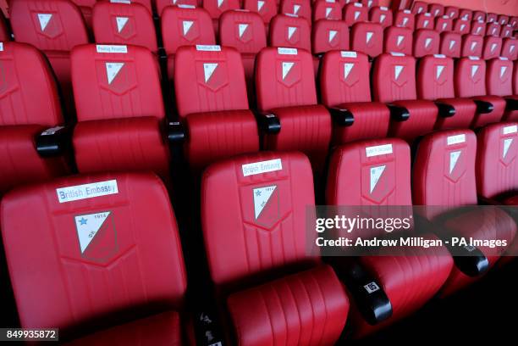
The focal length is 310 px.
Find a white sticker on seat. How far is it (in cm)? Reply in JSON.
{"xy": [86, 191], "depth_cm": 92.4}
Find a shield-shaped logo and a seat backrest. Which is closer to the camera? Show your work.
Shield-shaped logo: pixel (96, 236), depth ~ 94.5 cm
Seat backrest: pixel (256, 214), depth ~ 112.7 cm
Compare the depths: 94.5 < 112.7
Closer: shield-shaped logo
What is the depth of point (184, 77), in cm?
170.2
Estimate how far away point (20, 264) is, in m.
0.882
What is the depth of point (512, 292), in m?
1.568
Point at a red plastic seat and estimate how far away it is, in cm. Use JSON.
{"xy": [118, 109], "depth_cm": 159.6}
